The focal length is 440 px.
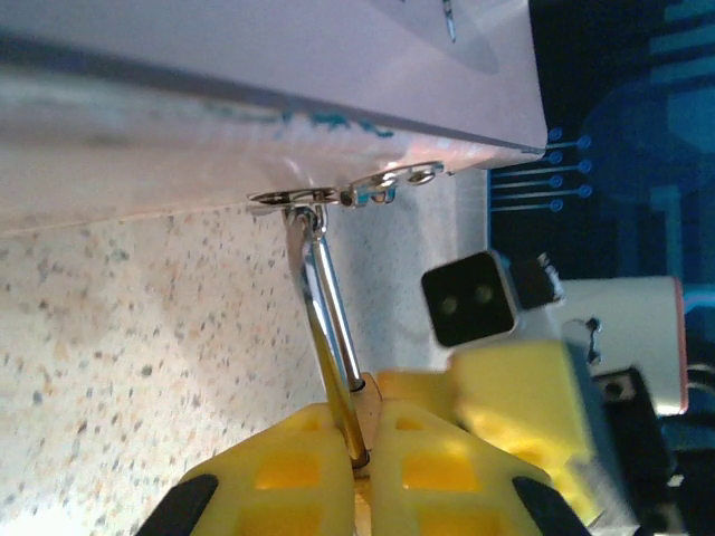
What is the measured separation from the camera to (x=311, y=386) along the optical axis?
0.216 meters

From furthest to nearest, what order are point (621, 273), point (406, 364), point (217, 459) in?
point (621, 273) → point (406, 364) → point (217, 459)

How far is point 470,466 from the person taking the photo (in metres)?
0.066

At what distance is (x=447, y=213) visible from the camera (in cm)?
43.9

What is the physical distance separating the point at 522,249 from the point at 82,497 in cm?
65.0

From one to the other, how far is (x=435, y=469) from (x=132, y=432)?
0.101 m

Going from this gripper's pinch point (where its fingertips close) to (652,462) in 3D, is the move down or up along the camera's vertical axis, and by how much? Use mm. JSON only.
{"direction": "down", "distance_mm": 32}

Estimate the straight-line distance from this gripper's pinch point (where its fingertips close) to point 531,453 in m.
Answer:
0.049

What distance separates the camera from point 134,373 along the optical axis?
5.14 inches

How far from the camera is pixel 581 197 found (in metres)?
0.637

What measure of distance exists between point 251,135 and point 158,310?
0.105 meters

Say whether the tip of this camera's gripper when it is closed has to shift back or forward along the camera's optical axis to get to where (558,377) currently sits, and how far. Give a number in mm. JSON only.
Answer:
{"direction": "forward", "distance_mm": 23}

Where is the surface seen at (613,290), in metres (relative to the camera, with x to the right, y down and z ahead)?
(0.251, 0.023, 0.422)

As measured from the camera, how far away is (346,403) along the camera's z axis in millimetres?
78

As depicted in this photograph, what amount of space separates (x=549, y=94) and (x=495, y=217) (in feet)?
0.672

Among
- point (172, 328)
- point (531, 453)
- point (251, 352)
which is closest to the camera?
point (531, 453)

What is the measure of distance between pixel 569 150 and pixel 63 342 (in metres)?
0.695

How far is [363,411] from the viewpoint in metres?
0.084

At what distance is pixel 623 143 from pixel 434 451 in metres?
0.692

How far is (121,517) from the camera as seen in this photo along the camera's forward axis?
0.126 meters

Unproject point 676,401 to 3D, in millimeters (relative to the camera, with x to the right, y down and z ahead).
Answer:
(285, 120, 385)

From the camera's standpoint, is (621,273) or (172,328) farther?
(621,273)

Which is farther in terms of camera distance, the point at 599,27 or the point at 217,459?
the point at 599,27

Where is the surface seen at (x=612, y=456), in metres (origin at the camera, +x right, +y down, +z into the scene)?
(0.077, 0.057, 0.129)

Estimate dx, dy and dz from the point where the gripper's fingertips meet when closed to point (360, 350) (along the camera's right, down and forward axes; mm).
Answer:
(0, 16, 171)

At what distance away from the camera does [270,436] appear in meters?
0.074
